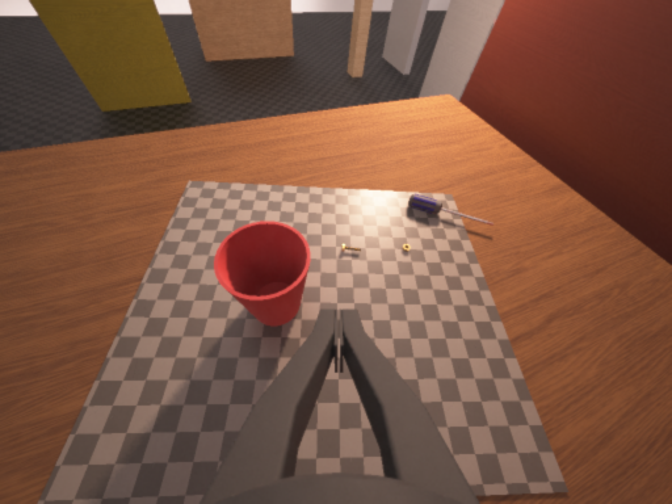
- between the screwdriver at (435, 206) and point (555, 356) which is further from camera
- the screwdriver at (435, 206)
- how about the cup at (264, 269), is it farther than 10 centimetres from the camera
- yes
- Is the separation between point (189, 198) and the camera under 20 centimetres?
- no
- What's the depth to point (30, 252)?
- 31.0 centimetres
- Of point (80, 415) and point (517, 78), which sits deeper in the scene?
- point (517, 78)
